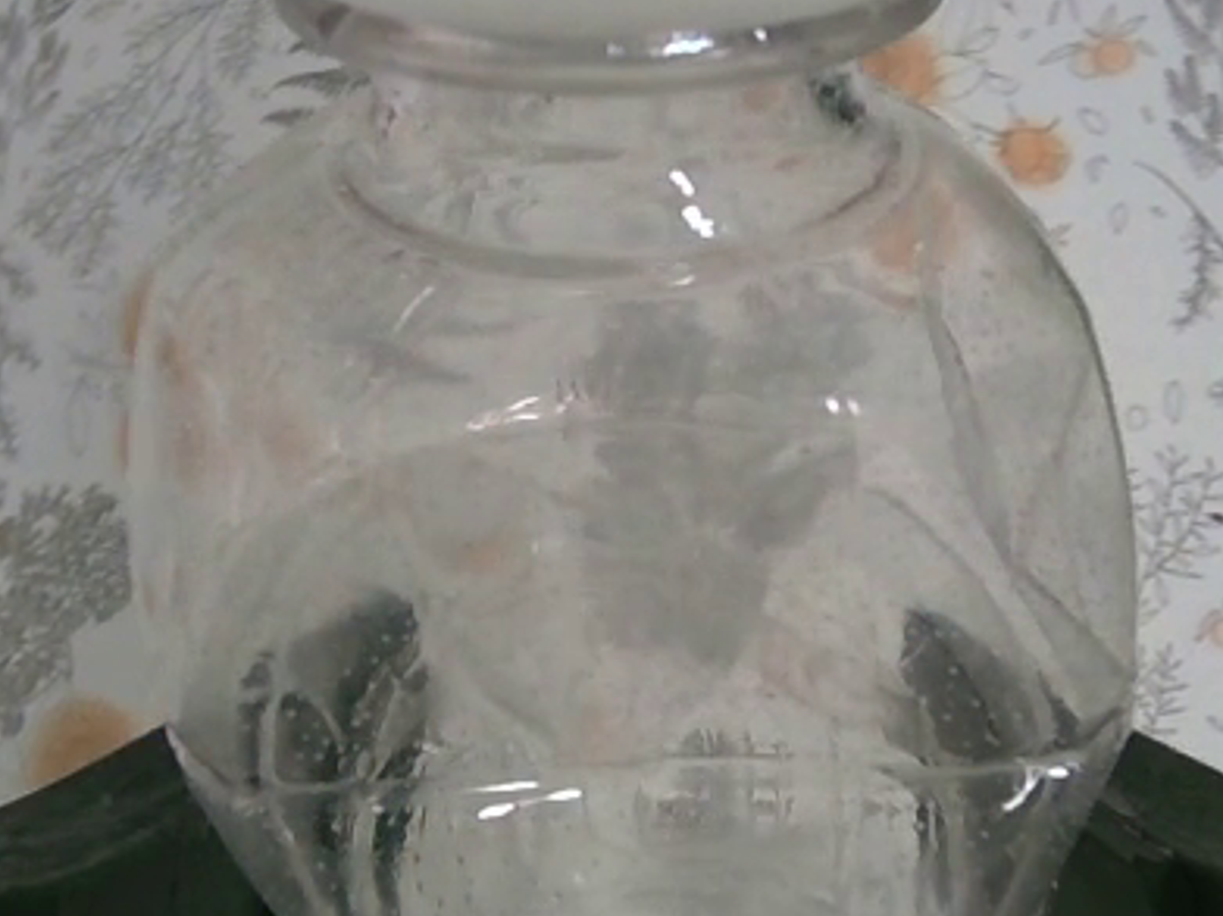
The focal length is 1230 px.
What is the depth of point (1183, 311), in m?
0.345
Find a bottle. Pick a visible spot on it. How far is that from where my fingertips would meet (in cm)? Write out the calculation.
Where the fingertips would meet: at (661, 623), depth ~ 14.9 cm
Bottle: at (589, 354), depth ~ 36.3 cm
Forward = object depth - fingertip depth = 36.3 - 14.9 = 21.4 cm
Right of the fingertips ~ -2.0 cm
Down from the fingertips ~ -5.2 cm
Straight-line distance = sqrt(forward**2 + right**2 + down**2) = sqrt(21.4**2 + (-2.0)**2 + (-5.2)**2) = 22.1 cm
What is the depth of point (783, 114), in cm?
37.5
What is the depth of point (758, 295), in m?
0.364
